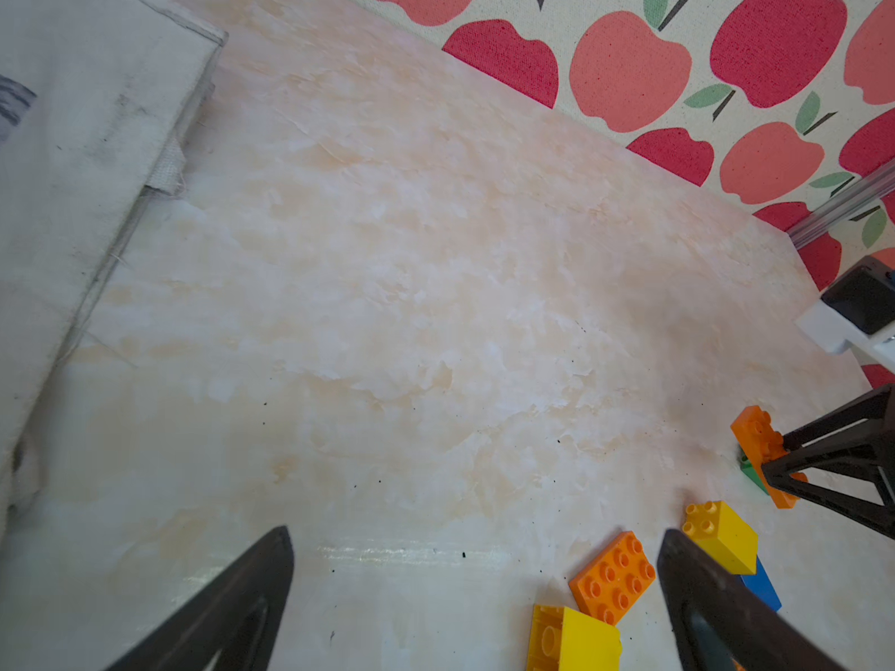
> From the camera's own point of view, is the orange brick at column 615, row 581 toward its right or left?
right
> Does the right half of the photo contain more or less of the yellow brick at column 716, row 529 than the left half?
more
> Would the yellow brick at column 716, row 529 be on the left or right hand side of a person looking over the camera's shoulder?
right
